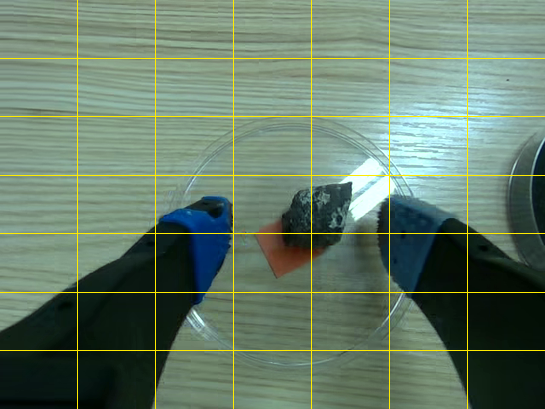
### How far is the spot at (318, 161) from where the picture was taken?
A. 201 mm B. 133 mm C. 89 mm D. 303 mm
B.

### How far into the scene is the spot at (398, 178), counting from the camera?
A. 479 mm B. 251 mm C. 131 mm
C.

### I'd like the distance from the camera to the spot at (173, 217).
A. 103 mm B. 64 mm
A.

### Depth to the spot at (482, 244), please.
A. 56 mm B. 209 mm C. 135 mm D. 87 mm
D.

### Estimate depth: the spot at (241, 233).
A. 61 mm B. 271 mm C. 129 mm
C.

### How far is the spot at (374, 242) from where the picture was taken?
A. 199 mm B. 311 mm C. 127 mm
C.

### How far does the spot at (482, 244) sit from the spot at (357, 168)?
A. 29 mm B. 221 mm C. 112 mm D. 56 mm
D.

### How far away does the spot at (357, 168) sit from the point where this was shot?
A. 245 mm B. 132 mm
B.

